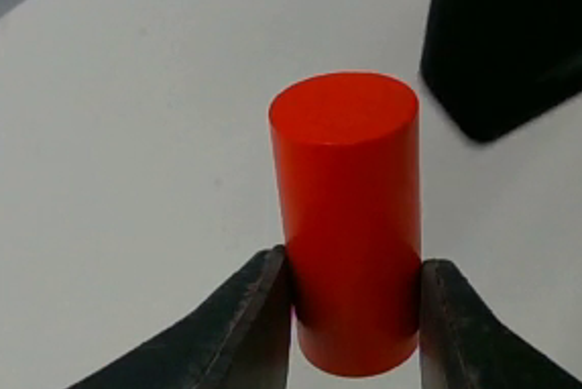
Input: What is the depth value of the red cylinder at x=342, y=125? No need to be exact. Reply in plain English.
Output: The range from the camera to the red cylinder at x=342, y=125 is 12 cm.
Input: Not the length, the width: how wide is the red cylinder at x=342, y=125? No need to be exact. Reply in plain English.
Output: The span of the red cylinder at x=342, y=125 from edge to edge is 2 cm.
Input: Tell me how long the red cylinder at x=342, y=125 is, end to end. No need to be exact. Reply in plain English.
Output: The longest side of the red cylinder at x=342, y=125 is approximately 5 cm.
